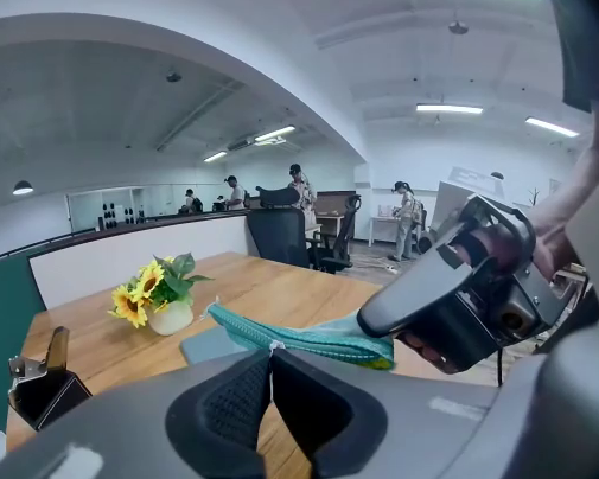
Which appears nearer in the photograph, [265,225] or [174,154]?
[265,225]

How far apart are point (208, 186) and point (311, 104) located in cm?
475.8

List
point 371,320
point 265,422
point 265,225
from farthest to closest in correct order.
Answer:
point 265,225 → point 265,422 → point 371,320

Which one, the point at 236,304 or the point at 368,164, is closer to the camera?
the point at 236,304

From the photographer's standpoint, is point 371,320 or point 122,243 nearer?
point 371,320

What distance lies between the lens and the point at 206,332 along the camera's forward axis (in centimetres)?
32.4

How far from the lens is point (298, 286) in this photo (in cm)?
60.2

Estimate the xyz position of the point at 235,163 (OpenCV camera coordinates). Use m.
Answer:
(-2.096, -2.645, 5.652)

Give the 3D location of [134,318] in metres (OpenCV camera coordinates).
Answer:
(-0.330, 0.154, 0.248)

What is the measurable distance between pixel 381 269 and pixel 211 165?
238.40 inches

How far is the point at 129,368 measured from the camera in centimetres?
19.3

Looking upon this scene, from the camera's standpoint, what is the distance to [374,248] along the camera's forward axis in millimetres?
4304

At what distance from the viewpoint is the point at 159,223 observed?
26.20 inches

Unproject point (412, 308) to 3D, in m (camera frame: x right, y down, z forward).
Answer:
(0.068, 0.039, 0.094)

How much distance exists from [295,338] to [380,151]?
16.637 feet

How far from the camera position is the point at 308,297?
530 mm

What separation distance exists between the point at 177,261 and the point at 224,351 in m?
0.236

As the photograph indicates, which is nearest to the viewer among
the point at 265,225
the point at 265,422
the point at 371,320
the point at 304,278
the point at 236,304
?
the point at 371,320

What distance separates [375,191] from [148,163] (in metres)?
6.428

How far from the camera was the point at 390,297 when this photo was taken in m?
0.102

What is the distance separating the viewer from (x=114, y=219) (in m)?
3.713

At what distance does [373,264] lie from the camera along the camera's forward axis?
10.641 feet

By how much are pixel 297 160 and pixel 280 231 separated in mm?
4440
